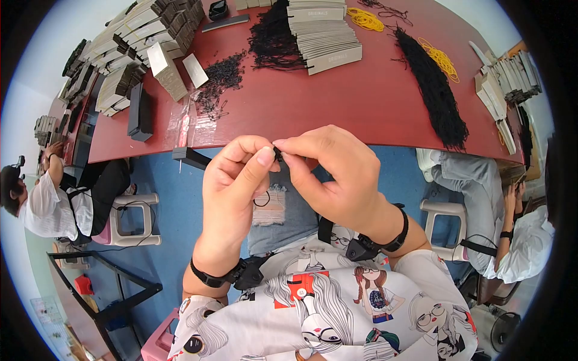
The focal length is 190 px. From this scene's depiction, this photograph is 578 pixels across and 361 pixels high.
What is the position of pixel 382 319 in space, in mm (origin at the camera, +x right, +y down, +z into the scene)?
(125, 165, 144)

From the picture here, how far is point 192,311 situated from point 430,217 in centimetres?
129.3

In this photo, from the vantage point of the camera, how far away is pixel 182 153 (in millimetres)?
288

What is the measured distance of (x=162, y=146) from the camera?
30.8 cm

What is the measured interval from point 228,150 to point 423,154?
112.2 cm

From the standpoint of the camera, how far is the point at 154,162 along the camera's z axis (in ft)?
3.880

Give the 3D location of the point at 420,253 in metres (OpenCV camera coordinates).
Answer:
(0.230, 0.119, 0.213)

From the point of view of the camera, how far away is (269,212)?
17.54 inches

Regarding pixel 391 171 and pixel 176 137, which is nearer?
pixel 176 137

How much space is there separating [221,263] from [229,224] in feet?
0.265

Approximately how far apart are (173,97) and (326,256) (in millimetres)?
424

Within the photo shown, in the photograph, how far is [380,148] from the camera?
1068 mm

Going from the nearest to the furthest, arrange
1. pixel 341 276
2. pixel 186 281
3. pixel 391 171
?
pixel 341 276
pixel 186 281
pixel 391 171

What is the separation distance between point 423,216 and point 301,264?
1213 mm

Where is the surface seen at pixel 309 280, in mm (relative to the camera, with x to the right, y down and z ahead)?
(44, 139, 225)

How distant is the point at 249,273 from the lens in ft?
0.797

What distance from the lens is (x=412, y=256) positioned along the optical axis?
8.65 inches

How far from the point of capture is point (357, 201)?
0.439 feet

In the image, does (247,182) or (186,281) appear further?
(186,281)

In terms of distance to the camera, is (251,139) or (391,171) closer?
(251,139)

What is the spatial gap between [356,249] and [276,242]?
0.722 ft

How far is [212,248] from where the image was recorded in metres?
0.178

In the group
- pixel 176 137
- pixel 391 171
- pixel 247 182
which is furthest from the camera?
pixel 391 171
